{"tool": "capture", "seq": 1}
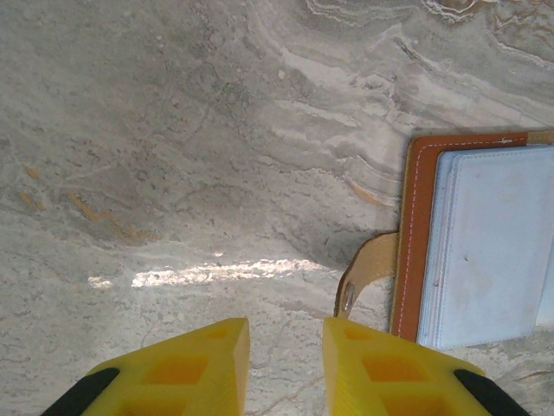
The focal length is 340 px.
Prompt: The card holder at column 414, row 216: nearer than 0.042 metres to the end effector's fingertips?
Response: no

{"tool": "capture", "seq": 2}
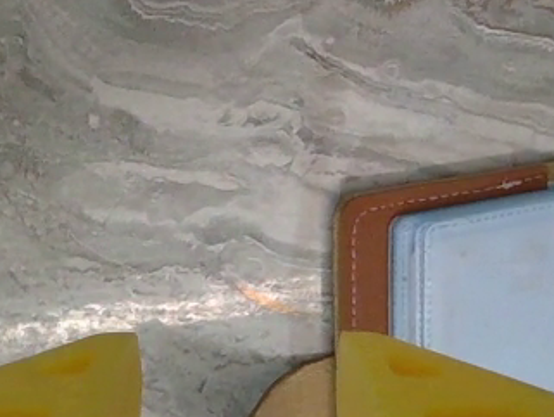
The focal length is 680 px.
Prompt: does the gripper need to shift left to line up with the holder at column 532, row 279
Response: no

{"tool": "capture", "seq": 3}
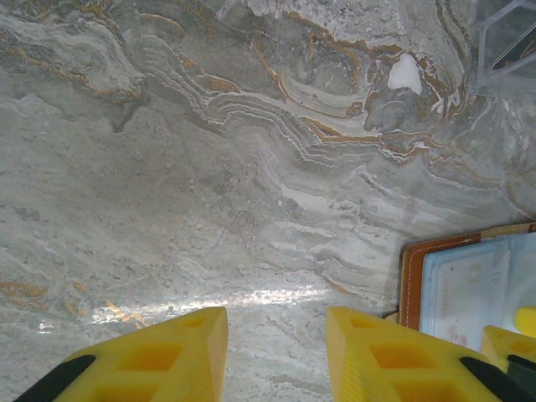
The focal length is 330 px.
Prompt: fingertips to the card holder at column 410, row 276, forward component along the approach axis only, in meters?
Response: Still 0.078 metres.

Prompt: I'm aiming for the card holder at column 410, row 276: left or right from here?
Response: From what I can see, right.

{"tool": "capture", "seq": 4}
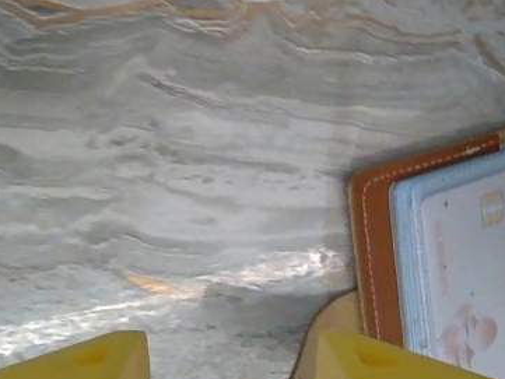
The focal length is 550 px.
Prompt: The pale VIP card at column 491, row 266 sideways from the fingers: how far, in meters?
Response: It comes to 0.088 metres to the right.

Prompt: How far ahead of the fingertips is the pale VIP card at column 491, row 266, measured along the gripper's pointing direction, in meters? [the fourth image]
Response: Something like 0.083 metres.

